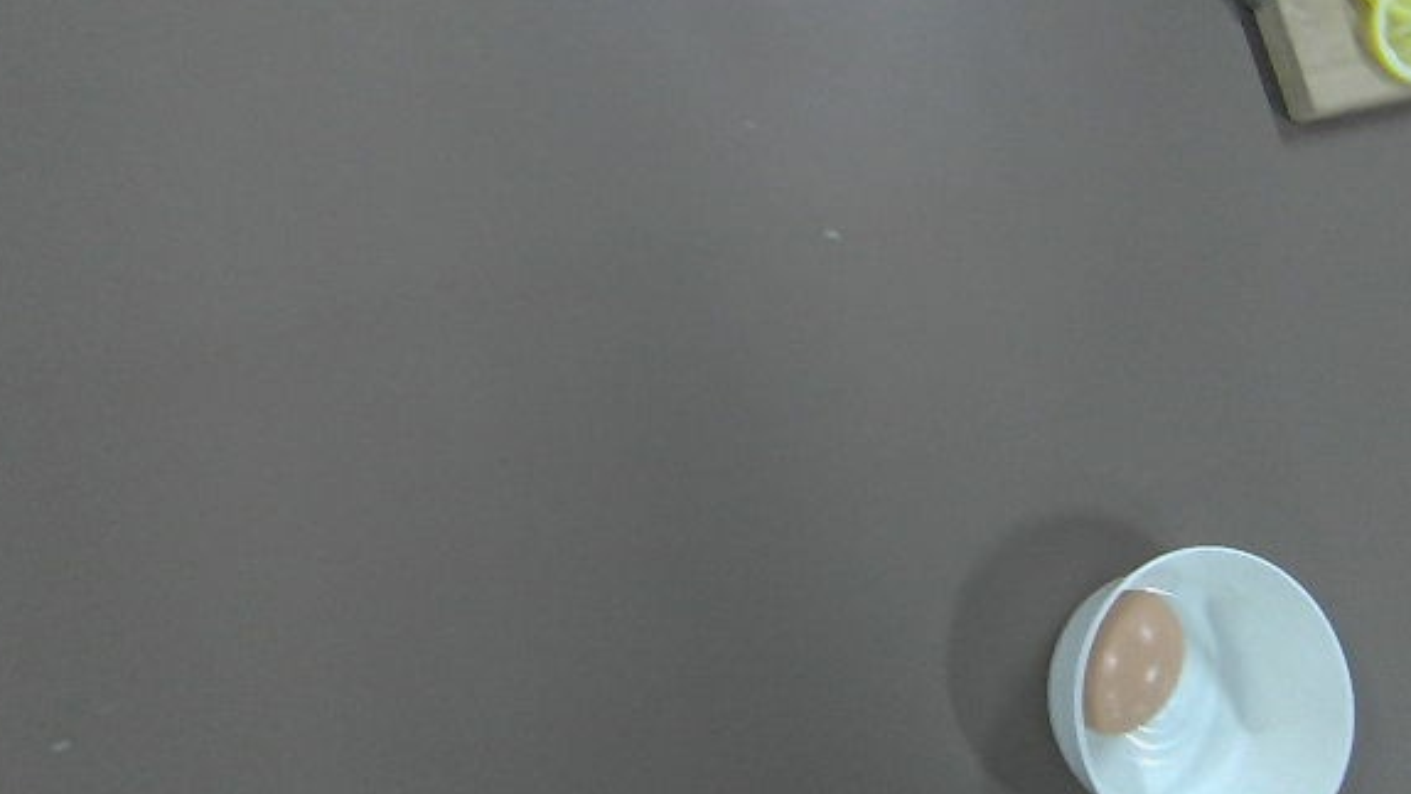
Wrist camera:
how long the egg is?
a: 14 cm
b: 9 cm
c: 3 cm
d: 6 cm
d
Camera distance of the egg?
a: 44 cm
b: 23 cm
a
